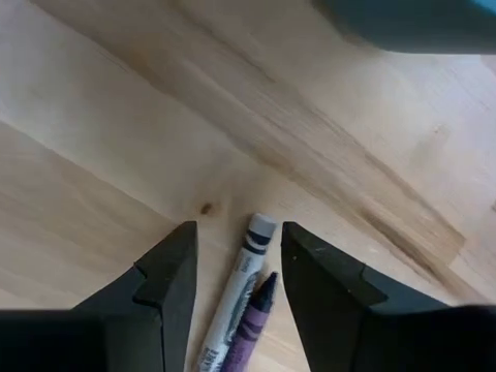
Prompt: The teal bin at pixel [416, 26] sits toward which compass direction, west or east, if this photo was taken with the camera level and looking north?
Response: East.

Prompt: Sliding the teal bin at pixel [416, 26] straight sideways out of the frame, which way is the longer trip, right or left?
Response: Left.

